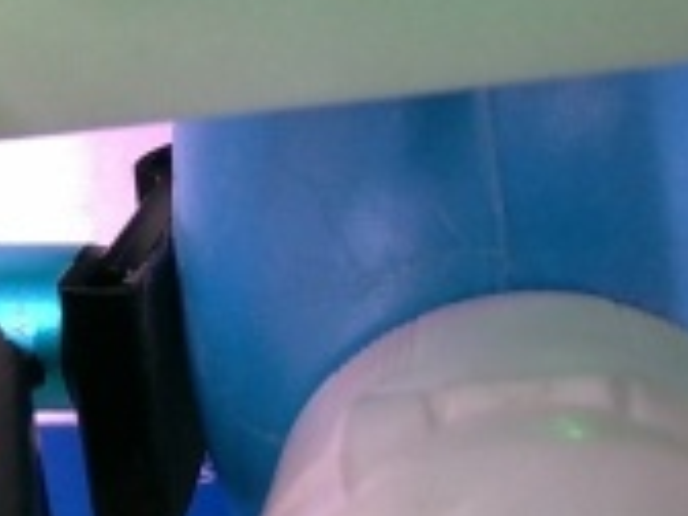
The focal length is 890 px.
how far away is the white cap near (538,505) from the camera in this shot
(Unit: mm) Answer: 54 mm
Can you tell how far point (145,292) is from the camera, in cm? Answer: 8.2 cm
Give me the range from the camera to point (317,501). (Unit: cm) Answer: 5.9 cm
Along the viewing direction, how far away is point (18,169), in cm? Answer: 29.4 cm
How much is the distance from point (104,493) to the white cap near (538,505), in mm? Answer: 50 mm
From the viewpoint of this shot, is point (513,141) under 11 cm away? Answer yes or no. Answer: yes
